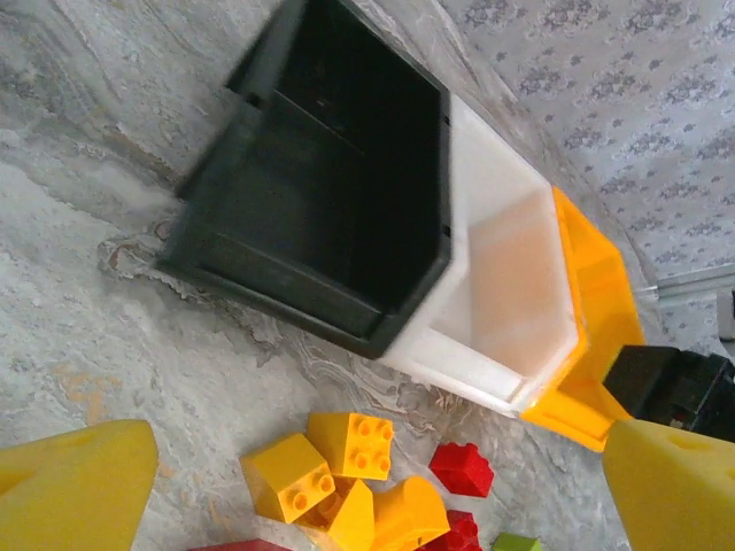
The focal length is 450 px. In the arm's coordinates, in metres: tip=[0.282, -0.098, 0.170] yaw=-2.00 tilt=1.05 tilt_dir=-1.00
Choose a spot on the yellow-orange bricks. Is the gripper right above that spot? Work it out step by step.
Yellow-orange bricks: at (334, 460)
Spot straight below the gripper: (137, 446)
Error right in the picture ≈ 0.088 m
Error up in the picture ≈ -0.006 m
Picture right, in the arm's axes = (cos(yaw), sin(yaw)) = (cos(-2.00), sin(-2.00)) = (-0.416, -0.909)
Picture up, in the arm's axes = (-sin(yaw), cos(yaw)) = (0.909, -0.416)
Move = error right * picture right + error up * picture up = 0.088 * (-0.416, -0.909) + (-0.006) * (0.909, -0.416) = (-0.042, -0.077) m
New position = tip + move = (0.282, -0.098) + (-0.042, -0.077) = (0.240, -0.175) m
Distance to move = sqrt((-0.042)^2 + (-0.077)^2) = 0.088 m
Lined up (within 0.02 m)? 0.088 >= 0.02, so no
